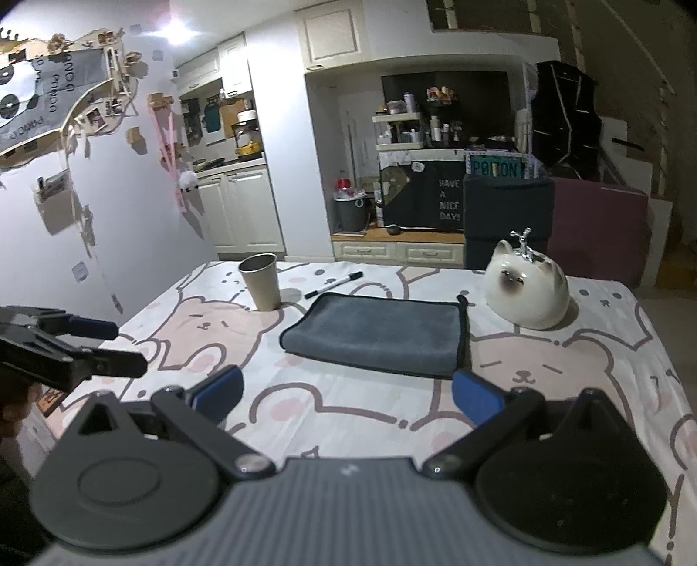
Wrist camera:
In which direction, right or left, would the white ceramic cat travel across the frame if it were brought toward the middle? Left
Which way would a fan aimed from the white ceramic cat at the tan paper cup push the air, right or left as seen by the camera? Left
